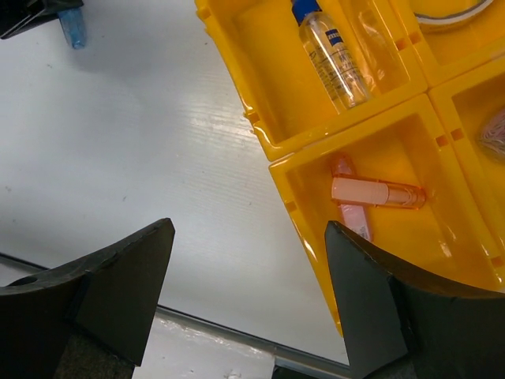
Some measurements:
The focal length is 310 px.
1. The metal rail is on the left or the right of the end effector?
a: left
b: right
a
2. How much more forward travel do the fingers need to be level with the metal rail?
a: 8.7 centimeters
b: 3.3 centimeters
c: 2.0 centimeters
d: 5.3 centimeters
c
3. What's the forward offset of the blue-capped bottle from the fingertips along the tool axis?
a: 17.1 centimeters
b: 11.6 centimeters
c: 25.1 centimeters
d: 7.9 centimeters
a
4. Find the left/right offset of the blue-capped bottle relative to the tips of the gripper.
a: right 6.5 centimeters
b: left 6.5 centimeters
a
